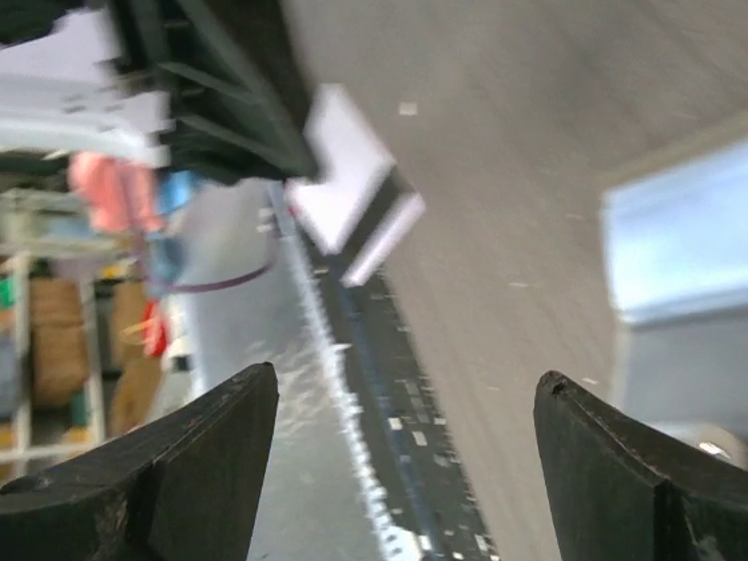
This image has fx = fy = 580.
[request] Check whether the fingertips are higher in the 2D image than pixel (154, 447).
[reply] Yes.
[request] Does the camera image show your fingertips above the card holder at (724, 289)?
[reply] No.
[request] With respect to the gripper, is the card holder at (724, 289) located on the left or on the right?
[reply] The answer is right.
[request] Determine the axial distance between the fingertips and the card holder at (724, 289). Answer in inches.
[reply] 3.5 inches ahead.
